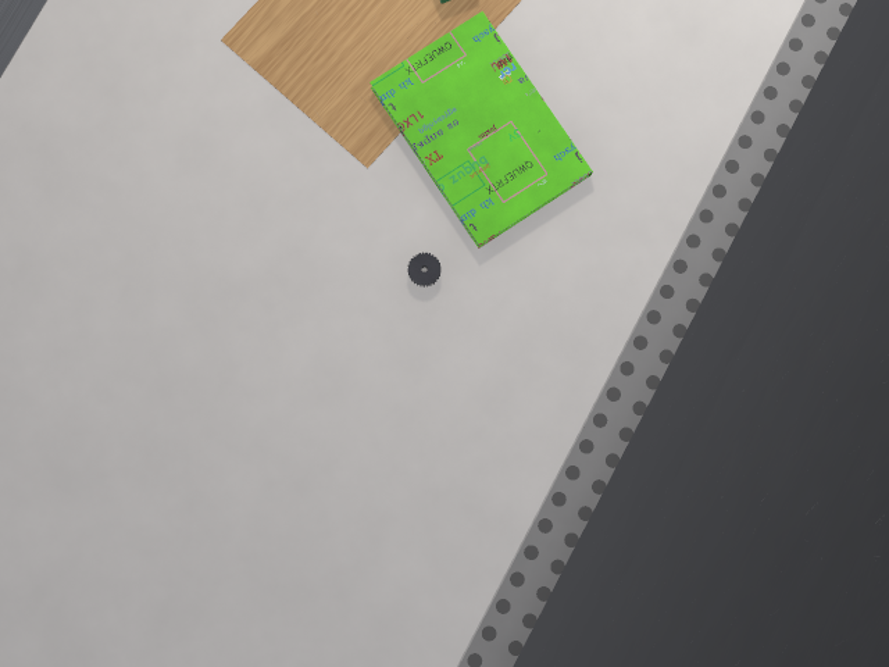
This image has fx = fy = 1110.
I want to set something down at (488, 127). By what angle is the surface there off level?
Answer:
0°
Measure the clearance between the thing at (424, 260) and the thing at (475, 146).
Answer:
4.4 cm
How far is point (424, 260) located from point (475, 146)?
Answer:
13.3 cm
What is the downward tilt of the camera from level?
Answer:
84°
